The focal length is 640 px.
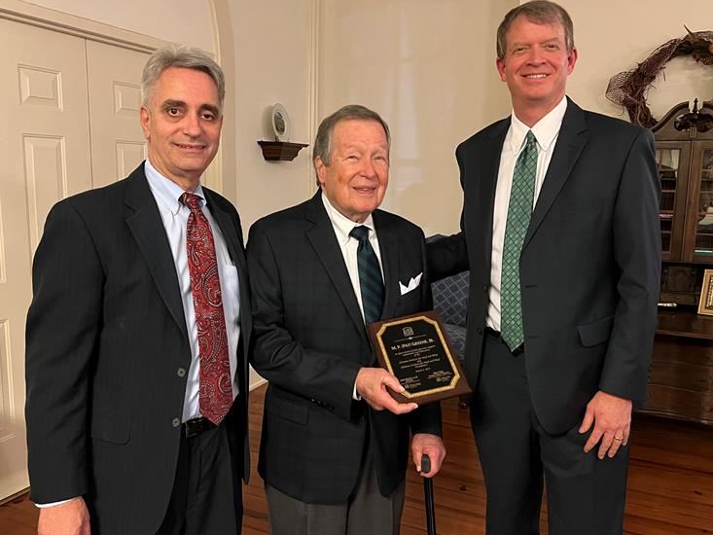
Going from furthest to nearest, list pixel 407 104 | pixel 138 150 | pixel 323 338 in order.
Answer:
pixel 407 104 > pixel 138 150 > pixel 323 338

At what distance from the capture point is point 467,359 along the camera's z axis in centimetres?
190

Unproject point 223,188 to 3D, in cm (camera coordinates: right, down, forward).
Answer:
(-90, -53, 429)

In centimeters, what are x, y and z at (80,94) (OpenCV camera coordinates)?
(-141, -88, 323)

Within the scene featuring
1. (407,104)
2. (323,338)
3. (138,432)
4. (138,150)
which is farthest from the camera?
(407,104)

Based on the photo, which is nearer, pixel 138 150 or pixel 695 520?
pixel 695 520

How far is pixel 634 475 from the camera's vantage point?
3.42 m

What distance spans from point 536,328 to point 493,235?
0.29 metres

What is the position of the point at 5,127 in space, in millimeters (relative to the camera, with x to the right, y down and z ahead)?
(-1591, -632, 2851)

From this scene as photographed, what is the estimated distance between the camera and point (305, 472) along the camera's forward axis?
60.3 inches

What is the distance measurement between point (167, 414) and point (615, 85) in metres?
3.68

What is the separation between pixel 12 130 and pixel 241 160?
5.90ft

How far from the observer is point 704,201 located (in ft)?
12.6

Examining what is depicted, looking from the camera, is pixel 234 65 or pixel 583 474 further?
pixel 234 65

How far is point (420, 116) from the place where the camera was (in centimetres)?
515

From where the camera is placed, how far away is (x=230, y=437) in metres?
1.51

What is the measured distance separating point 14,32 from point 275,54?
226cm

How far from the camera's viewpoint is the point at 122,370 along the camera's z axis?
130 centimetres

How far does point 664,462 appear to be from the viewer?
11.8ft

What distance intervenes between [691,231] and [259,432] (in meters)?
2.80

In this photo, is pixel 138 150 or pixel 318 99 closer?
pixel 138 150

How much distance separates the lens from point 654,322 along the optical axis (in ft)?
5.34

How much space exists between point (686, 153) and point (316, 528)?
3.31 meters
